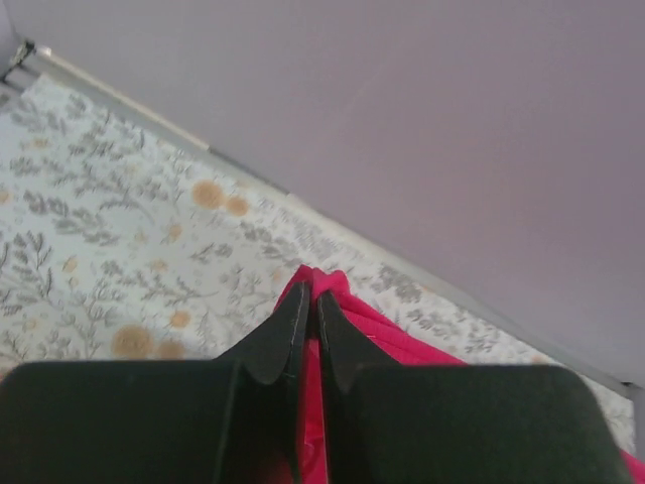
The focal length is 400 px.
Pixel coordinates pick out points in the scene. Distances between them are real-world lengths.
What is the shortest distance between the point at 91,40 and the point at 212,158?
187 mm

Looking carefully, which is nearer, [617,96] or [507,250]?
[617,96]

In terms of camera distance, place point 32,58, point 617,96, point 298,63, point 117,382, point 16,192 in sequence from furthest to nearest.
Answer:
1. point 32,58
2. point 16,192
3. point 298,63
4. point 617,96
5. point 117,382

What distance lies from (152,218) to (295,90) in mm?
225

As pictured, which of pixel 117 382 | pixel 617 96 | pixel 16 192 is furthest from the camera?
pixel 16 192

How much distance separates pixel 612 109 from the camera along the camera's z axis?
33.1 centimetres

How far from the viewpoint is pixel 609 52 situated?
297mm

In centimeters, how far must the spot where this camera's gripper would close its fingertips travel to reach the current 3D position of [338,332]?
5.5

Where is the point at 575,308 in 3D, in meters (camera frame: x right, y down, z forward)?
(0.400, 0.095, 0.599)

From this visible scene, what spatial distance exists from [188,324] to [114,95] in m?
0.309

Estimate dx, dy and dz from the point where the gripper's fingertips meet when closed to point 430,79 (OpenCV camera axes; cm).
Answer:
(10.8, -17.0, 21.0)

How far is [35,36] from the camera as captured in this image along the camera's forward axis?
1.542 feet

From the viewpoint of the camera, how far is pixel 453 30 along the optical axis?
0.318 metres

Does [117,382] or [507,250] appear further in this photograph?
[507,250]

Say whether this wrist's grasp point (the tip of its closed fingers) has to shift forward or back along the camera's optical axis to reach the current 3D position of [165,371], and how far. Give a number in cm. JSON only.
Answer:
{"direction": "back", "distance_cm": 11.7}

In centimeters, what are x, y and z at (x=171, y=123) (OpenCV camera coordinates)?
(-19.0, -16.2, 52.4)

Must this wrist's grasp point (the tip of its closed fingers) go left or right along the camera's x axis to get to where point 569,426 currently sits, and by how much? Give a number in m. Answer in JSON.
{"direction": "right", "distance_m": 0.021}

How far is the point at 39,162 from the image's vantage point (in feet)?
1.441

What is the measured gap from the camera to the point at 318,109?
43.1 centimetres

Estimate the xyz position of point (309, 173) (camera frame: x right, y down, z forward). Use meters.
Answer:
(-0.006, -0.096, 0.530)

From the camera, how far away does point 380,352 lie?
0.081m

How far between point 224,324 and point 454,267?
35.6 centimetres

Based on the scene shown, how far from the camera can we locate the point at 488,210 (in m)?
0.481

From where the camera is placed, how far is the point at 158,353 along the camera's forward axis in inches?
16.90

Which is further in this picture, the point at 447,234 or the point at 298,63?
the point at 447,234

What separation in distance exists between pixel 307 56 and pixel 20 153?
1.096 ft

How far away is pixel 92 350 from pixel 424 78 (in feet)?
1.389
